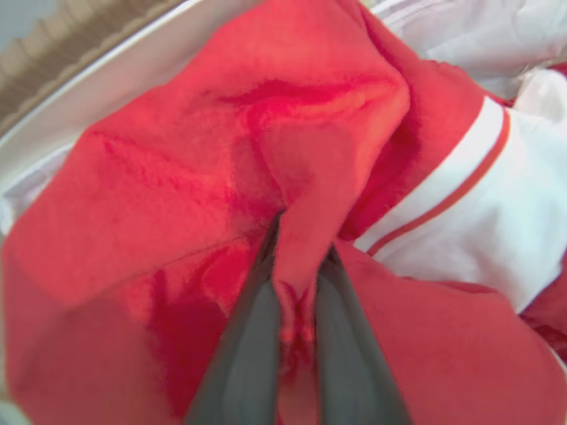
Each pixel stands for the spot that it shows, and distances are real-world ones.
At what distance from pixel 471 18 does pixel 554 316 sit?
0.440ft

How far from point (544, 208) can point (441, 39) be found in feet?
0.307

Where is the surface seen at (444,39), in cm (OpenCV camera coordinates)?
(7.8, -8.4, 13.3)

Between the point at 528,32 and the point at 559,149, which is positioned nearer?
the point at 559,149

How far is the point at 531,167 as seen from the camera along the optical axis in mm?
88

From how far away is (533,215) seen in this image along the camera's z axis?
0.294 ft

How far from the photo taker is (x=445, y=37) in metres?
0.132

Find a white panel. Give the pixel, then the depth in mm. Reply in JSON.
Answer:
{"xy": [501, 224], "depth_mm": 90}

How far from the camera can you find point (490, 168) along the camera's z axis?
85 mm

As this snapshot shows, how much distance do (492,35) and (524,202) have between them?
0.093 metres

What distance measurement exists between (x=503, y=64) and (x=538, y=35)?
0.017 metres

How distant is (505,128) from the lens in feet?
0.275

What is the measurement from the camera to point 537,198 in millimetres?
89

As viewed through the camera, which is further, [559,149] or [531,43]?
[531,43]

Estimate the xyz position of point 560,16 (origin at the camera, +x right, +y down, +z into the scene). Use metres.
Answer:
(0.122, -0.086, 0.114)

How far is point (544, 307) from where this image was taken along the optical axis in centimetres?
11.0

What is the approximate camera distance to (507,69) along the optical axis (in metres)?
0.137
